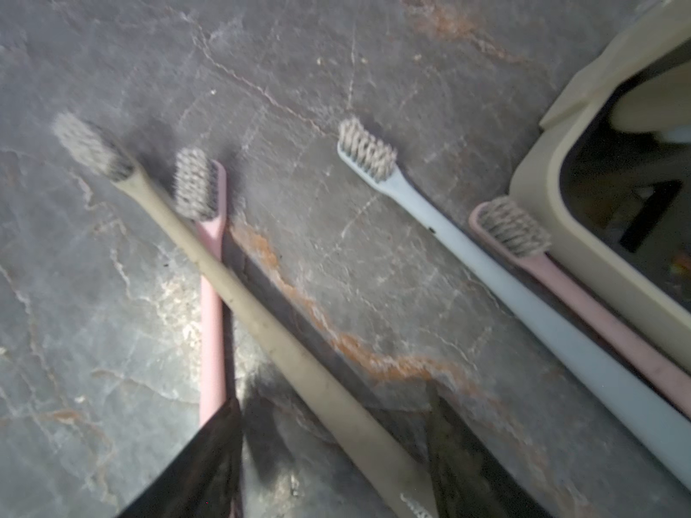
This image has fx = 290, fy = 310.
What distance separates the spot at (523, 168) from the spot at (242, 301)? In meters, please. Around 0.101 m.
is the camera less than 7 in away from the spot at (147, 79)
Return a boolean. True
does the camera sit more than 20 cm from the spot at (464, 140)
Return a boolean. False
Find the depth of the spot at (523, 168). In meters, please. I'd say 0.097 m.
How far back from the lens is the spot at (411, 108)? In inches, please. Maybe 4.0 in.
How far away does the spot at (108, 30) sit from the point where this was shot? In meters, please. 0.101 m.
